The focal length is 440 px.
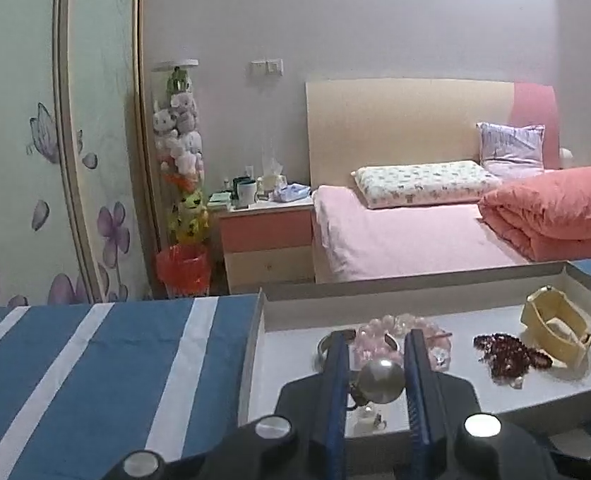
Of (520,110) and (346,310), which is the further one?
(520,110)

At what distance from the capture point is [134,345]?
0.390m

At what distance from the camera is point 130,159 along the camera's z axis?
6.604 feet

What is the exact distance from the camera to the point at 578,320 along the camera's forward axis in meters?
0.311

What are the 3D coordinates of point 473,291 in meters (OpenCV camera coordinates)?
(0.175, 0.051, 0.402)

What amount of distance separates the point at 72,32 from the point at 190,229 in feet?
3.689

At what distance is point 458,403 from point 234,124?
7.395 ft

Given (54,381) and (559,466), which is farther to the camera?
(54,381)

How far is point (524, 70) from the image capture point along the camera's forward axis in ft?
7.059

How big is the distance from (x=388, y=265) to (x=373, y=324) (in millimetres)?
947

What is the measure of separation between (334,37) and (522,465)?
232.3 cm

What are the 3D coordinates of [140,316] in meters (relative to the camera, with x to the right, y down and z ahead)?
(-0.171, 0.081, 0.446)

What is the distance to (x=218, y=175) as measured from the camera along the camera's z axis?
89.90 inches

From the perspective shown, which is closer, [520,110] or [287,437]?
[287,437]

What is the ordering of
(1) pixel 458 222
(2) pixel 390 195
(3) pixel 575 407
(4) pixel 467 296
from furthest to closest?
(2) pixel 390 195 > (1) pixel 458 222 > (4) pixel 467 296 > (3) pixel 575 407

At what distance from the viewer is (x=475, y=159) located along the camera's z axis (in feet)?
7.271

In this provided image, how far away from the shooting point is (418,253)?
1366 mm

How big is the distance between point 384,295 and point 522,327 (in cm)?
13.5

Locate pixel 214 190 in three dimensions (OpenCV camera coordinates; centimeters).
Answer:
(-44.2, -26.0, 230.5)

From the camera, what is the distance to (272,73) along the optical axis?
214.5cm

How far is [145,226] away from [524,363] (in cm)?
214.3

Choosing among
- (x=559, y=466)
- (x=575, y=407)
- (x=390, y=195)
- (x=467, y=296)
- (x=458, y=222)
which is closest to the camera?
(x=559, y=466)

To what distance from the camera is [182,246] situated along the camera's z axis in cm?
212.2
